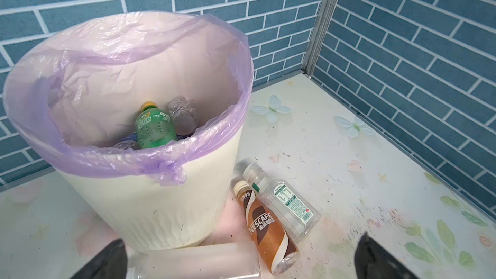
### Edge to edge, how wide is the brown-labelled bottle at (277,248)?
[A] 5.2 centimetres
[B] 2.7 centimetres
[A]

### Find the depth of the brown-labelled bottle at (277,248).
[A] 37.5 centimetres
[B] 17.3 centimetres
[A]

